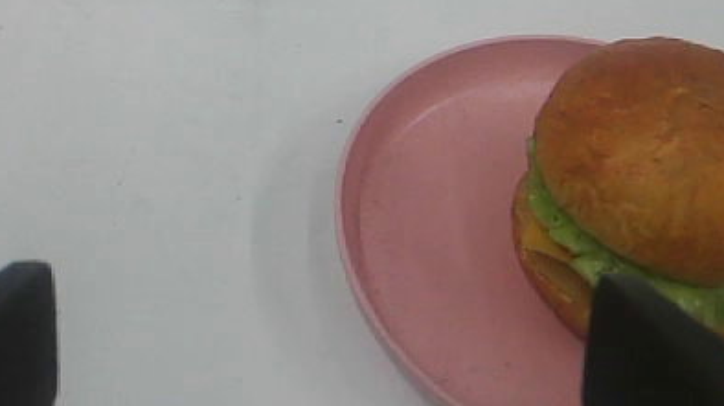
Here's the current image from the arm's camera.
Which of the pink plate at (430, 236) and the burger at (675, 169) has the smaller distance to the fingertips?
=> The burger.
